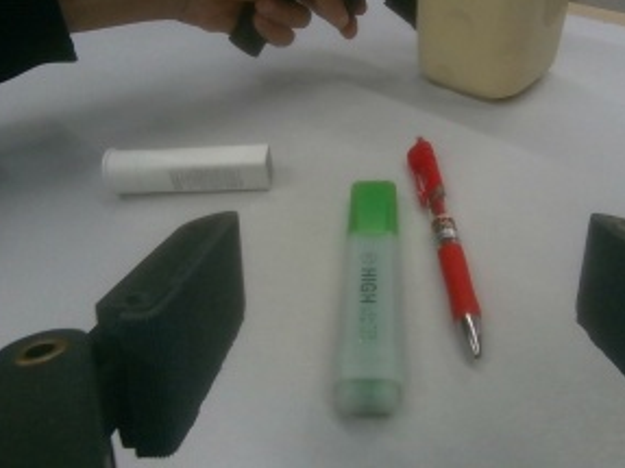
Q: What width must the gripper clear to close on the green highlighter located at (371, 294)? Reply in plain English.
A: Approximately 23 mm.
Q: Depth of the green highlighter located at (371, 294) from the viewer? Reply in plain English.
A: Looks like 190 mm.
